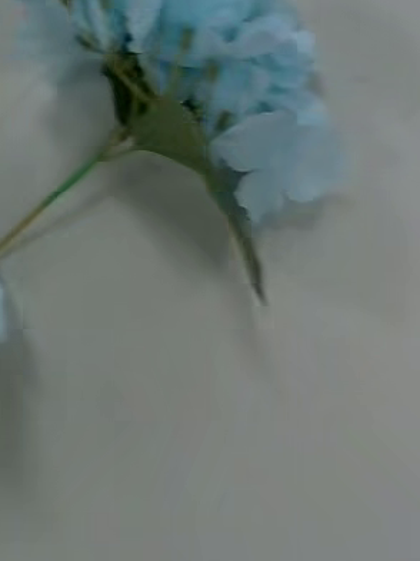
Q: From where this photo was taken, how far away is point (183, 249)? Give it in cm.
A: approximately 30.4 cm
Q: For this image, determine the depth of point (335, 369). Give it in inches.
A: approximately 11.1 in
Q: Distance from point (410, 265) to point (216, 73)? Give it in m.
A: approximately 0.131 m
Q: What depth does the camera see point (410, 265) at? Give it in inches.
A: approximately 11.2 in
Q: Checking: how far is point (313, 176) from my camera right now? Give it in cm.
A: approximately 26.9 cm
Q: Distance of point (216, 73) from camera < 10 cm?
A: no
